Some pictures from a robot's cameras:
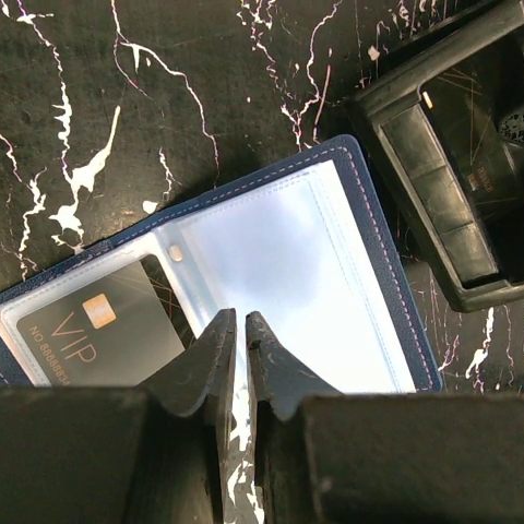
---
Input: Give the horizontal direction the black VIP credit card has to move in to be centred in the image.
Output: right
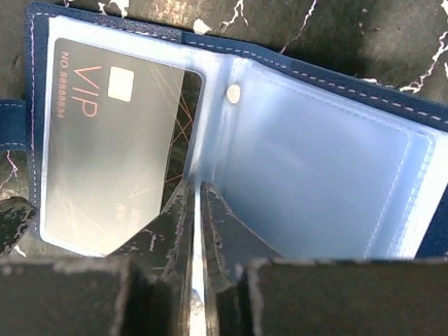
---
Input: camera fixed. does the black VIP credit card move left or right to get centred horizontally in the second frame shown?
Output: right
